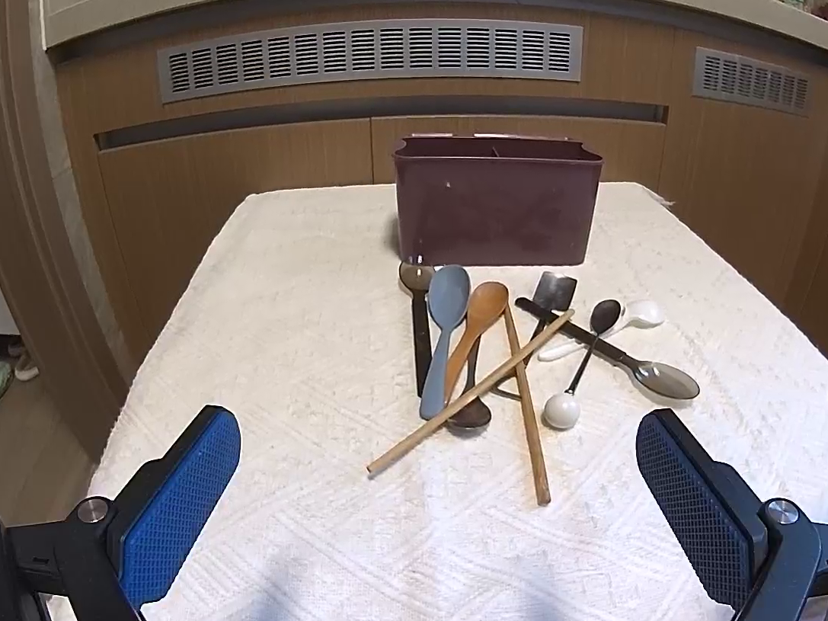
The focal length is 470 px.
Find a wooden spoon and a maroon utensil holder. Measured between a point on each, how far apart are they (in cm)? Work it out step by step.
Wooden spoon: pixel (487, 299), depth: about 37.4 cm
Maroon utensil holder: pixel (474, 200), depth: about 40.6 cm
Gap in the image plane: about 8.5 cm
Depth gap = 40.6 - 37.4 = 3.2 cm
Total distance = sqrt(gap in the image plane^2 + depth gap^2) = sqrt(8.5^2 + 3.2^2) = 9.1 cm
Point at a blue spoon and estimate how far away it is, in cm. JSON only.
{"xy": [449, 286], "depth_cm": 38.1}
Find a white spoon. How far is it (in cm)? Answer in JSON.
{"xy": [644, 313], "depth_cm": 35.5}
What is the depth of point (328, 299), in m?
0.390
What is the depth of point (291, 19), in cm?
53.0
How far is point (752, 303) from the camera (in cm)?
37.4
